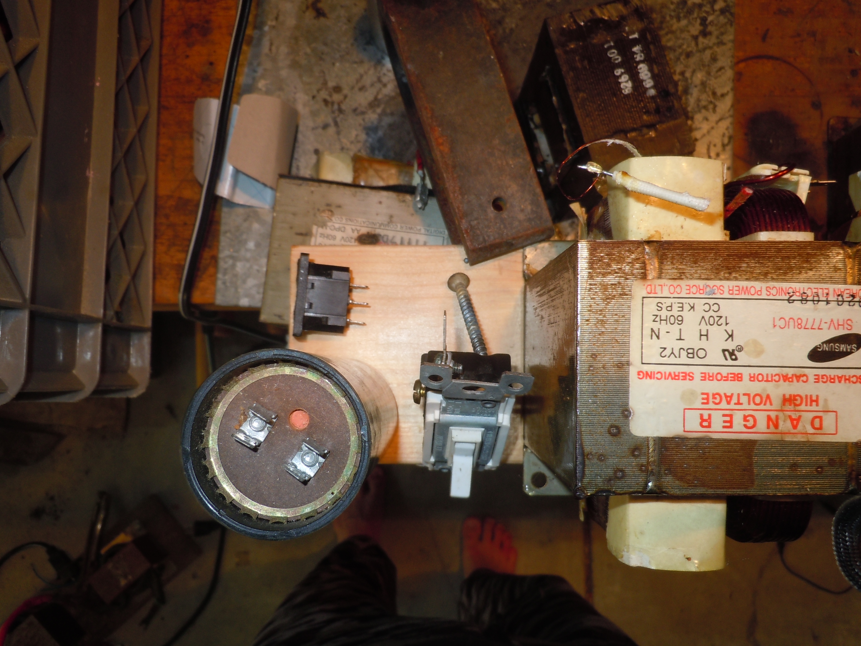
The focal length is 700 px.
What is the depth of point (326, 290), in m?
0.26
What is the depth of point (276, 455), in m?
0.21
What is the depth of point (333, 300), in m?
0.26
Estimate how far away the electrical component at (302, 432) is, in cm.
23.1
